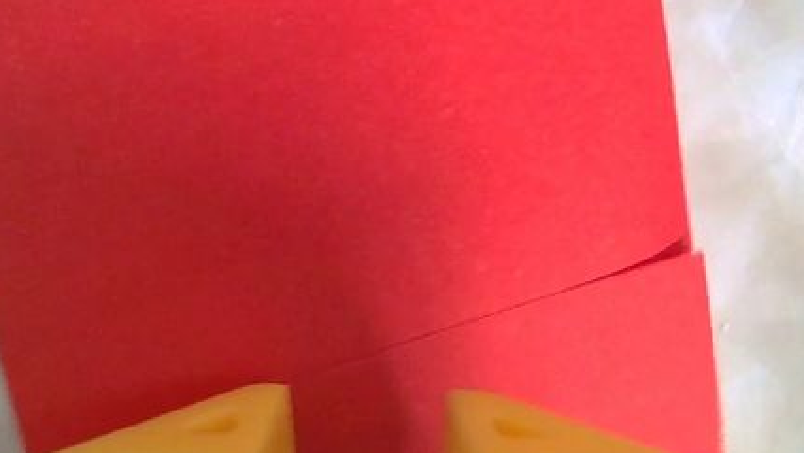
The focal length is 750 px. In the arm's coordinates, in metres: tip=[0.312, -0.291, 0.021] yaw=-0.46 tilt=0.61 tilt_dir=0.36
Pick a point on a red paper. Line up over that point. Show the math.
Red paper: at (614, 353)
Spot straight below the gripper: (346, 405)
Error right in the image ≈ 0.045 m
Error up in the image ≈ 0.001 m
Image right, in the arm's axes = (cos(yaw), sin(yaw)) = (cos(-0.46), sin(-0.46)) = (0.896, -0.444)
Image up, in the arm's axes = (-sin(yaw), cos(yaw)) = (0.444, 0.896)
Move = error right * image right + error up * image up = 0.045 * (0.896, -0.444) + 0.001 * (0.444, 0.896) = (0.041, -0.019) m
New position = tip + move = (0.312, -0.291) + (0.041, -0.019) = (0.353, -0.310) m
Distance to move = sqrt(0.041^2 + (-0.019)^2) = 0.045 m
Lined up before moving (within 0.02 m)? 0.045 >= 0.02, so no
